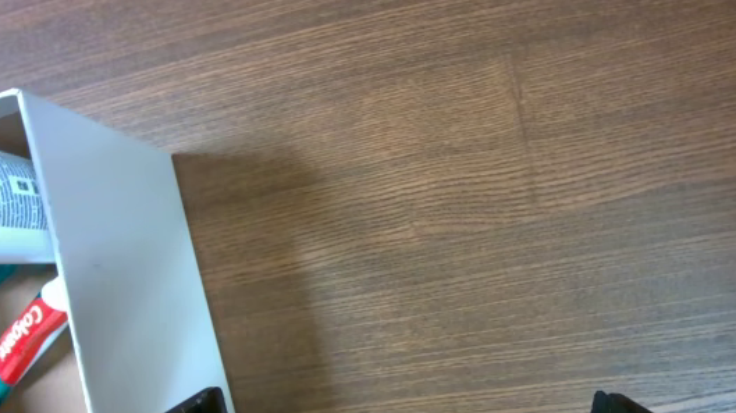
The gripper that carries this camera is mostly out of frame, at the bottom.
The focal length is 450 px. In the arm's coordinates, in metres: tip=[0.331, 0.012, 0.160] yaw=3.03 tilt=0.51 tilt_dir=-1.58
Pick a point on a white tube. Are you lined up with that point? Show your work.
White tube: pixel (14, 235)
Where the gripper would land: (437, 329)
Offset right in the picture ≈ -0.185 m
Offset up in the picture ≈ 0.047 m
Picture right, in the arm's axes = (cos(yaw), sin(yaw)) = (cos(3.03), sin(3.03)) = (-0.994, 0.111)
Picture up, in the arm's axes = (-sin(yaw), cos(yaw)) = (-0.111, -0.994)
Move = offset right · picture right + offset up · picture up = -0.185 · (-0.994, 0.111) + 0.047 · (-0.111, -0.994) = (0.179, -0.067) m
Target = tip + move = (0.331, 0.012) + (0.179, -0.067) = (0.510, -0.055) m
Distance to move = √(0.179² + (-0.067)²) = 0.191 m
Lined up (within 0.02 m)? 0.191 ≥ 0.02, so no
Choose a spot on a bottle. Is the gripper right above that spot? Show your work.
Bottle: pixel (27, 338)
Where the gripper would land: (437, 329)
Offset right in the picture ≈ -0.230 m
Offset up in the picture ≈ -0.006 m
Picture right, in the arm's axes = (cos(yaw), sin(yaw)) = (cos(3.03), sin(3.03)) = (-0.994, 0.111)
Picture up, in the arm's axes = (-sin(yaw), cos(yaw)) = (-0.111, -0.994)
Move = offset right · picture right + offset up · picture up = -0.230 · (-0.994, 0.111) + (-0.006) · (-0.111, -0.994) = (0.229, -0.020) m
Target = tip + move = (0.331, 0.012) + (0.229, -0.020) = (0.560, -0.008) m
Distance to move = √(0.229² + (-0.020)²) = 0.230 m
Lined up (within 0.02 m)? 0.230 ≥ 0.02, so no
